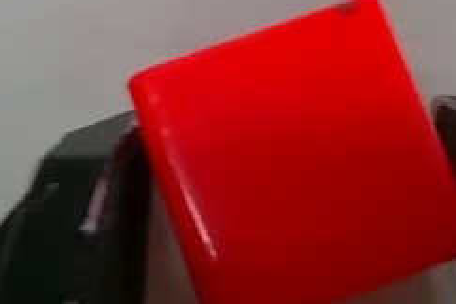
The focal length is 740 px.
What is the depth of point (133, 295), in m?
0.08
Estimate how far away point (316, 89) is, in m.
0.08
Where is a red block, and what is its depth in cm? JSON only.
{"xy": [307, 178], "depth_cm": 7.7}
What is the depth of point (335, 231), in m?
0.08
